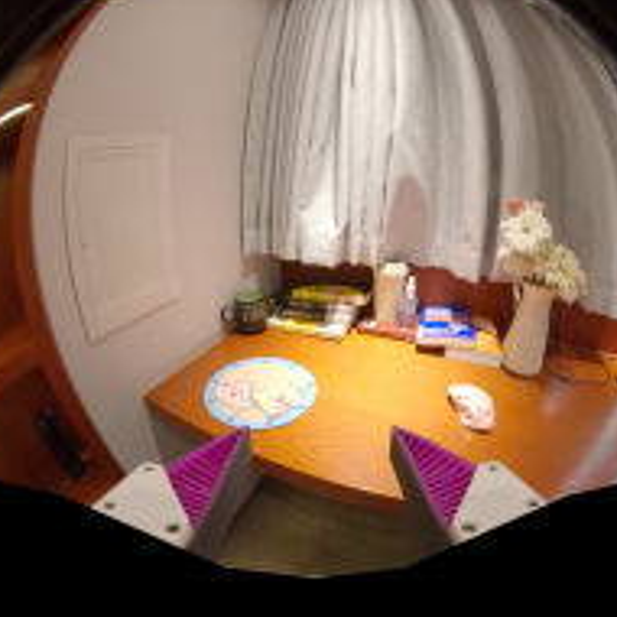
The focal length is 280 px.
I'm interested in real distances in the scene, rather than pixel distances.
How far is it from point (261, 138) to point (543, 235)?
2.320 ft

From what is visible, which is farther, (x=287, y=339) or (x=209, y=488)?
(x=287, y=339)

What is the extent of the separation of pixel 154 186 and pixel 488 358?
802 mm

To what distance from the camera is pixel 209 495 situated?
3.31 inches

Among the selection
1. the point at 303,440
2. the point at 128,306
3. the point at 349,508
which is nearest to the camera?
the point at 303,440

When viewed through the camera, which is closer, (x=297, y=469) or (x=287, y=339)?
(x=297, y=469)

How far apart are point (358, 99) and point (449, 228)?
0.407 meters

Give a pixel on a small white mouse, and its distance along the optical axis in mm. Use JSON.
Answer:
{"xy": [472, 407], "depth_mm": 402}

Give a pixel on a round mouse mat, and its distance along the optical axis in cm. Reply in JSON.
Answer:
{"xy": [261, 391], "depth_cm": 52.4}

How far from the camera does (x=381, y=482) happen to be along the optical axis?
1.074ft

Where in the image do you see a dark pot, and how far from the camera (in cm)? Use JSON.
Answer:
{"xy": [248, 306], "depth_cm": 70.6}

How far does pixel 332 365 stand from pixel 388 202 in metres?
0.387

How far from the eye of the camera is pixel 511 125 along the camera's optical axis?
17.07 inches

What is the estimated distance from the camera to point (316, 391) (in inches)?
20.62

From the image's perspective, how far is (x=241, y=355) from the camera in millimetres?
651

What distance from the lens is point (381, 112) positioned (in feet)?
1.681

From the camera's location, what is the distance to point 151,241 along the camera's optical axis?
1.556 ft

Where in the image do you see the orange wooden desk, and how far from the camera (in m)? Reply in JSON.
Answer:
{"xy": [375, 430], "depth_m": 0.424}

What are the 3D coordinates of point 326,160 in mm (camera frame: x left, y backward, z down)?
(-40, -607, -350)

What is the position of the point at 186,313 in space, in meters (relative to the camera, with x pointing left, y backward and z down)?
(0.275, -0.602, 0.009)

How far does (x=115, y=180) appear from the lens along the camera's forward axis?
363 millimetres

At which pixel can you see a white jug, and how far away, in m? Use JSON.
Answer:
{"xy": [394, 290], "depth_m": 0.700}
